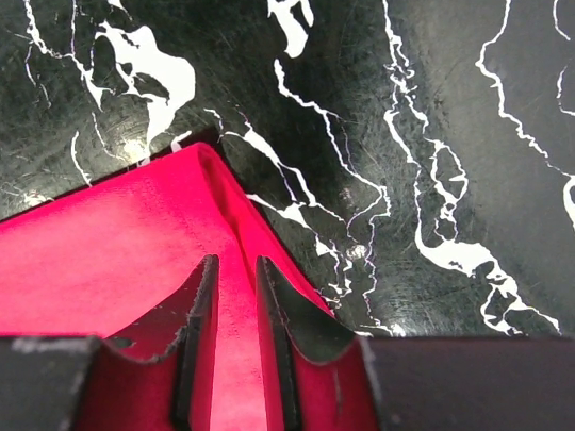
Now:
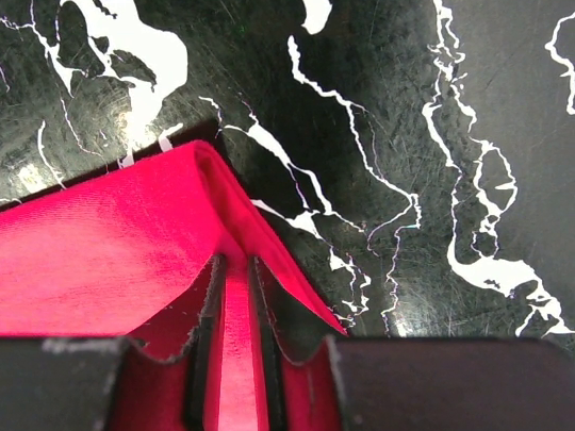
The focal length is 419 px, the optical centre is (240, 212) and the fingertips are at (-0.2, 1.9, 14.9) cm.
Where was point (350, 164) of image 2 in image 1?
[329, 162]
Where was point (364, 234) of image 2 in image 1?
[344, 222]
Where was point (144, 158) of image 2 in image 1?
[157, 158]
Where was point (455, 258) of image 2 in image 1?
[422, 242]
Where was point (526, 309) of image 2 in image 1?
[487, 287]
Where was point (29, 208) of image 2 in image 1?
[61, 203]
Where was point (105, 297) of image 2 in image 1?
[122, 283]
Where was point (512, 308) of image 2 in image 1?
[475, 287]
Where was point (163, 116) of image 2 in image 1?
[175, 125]
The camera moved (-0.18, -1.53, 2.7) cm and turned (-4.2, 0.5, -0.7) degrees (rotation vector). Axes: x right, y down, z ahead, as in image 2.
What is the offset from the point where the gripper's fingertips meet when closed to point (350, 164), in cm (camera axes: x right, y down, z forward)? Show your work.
Same point in image 1: (329, 162)
Lens distortion: small
With the camera's turn undone = (329, 162) rotated by (4.2, -0.5, 0.7) degrees = (327, 132)
Parallax in y = 132 - 164 = -32 px
Pixels from centre = 132 - 212 = -80 px
Depth = (focal length · move down - pixels from centre · move ahead) / parallax = (419 · (-1.53) - (-80) · 2.7) / (-32) = (-641.07 - (-216)) / (-32) = -425.07 / (-32) = 13.3 cm
Right of the camera = (x - centre x) · depth / focal length = (350 - 240) · 13.3 / 419 = 3.5 cm
Down from the camera = (y - centre y) · depth / focal length = (164 - 212) · 13.3 / 419 = -1.5 cm
Offset = (right, down, depth) - fingertips = (3.5, -1.5, 13.3) - (-0.2, 1.9, 14.9) = (3.7, -3.4, -1.6) cm
Is that point where the fingertips would close? no
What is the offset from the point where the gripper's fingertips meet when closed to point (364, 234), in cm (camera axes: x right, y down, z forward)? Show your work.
Same point in image 1: (344, 222)
Lens distortion: small
With the camera's turn undone = (344, 222) rotated by (4.2, -0.5, 0.7) degrees = (340, 193)
Parallax in y = 193 - 234 = -41 px
Pixels from centre = 193 - 212 = -19 px
Depth = (focal length · move down - pixels from centre · move ahead) / parallax = (419 · (-1.53) - (-19) · 2.7) / (-41) = (-641.07 - (-51.3)) / (-41) = -589.77 / (-41) = 14.4 cm
Right of the camera = (x - centre x) · depth / focal length = (364 - 240) · 14.4 / 419 = 4.3 cm
Down from the camera = (y - centre y) · depth / focal length = (234 - 212) · 14.4 / 419 = 0.8 cm
Offset = (right, down, depth) - fingertips = (4.3, 0.8, 14.4) - (-0.2, 1.9, 14.9) = (4.5, -1.1, -0.5) cm
Is that point where the fingertips would close? maybe
